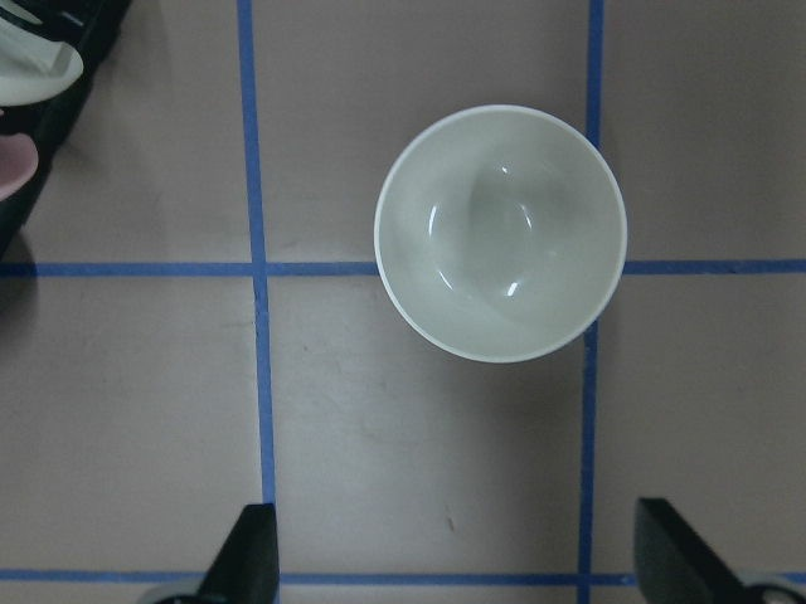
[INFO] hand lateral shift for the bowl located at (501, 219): Right by 2.1 in
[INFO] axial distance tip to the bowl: 10.5 in
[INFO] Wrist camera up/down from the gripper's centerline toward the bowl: Up
